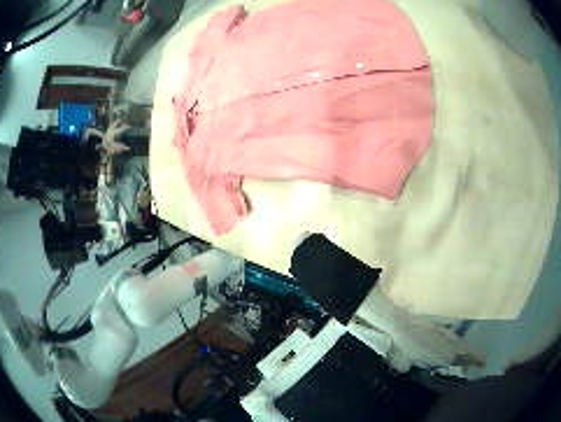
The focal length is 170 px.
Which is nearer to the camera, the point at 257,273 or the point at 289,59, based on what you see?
the point at 289,59

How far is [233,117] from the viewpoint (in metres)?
0.35

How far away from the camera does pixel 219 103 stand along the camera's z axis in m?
0.37

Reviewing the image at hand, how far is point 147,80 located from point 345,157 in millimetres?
3520

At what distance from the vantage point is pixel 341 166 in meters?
0.28

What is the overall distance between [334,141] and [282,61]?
7.69 inches

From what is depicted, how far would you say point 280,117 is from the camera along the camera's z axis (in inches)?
12.15

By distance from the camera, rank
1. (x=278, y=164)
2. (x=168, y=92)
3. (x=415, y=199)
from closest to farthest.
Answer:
1. (x=415, y=199)
2. (x=278, y=164)
3. (x=168, y=92)

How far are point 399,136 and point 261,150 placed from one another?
25.3 centimetres

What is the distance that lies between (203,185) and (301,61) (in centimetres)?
37.6

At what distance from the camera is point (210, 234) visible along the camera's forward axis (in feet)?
1.56

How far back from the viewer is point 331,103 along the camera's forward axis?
0.26m

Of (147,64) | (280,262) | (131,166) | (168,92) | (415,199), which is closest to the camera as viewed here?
(415,199)

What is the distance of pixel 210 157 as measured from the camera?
41.5 cm

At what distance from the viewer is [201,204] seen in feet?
1.49

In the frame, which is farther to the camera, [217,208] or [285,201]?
[217,208]

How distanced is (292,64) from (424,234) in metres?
0.38

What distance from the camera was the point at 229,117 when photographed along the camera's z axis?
36.0 cm

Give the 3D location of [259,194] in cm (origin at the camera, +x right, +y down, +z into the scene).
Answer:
(-4.5, -3.5, 37.1)

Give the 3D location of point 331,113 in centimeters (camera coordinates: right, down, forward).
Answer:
(8.8, -16.5, 26.5)

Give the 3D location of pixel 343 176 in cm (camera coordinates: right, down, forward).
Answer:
(10.4, -5.7, 27.7)

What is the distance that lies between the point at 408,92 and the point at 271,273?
49.2 cm

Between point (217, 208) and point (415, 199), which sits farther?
point (217, 208)
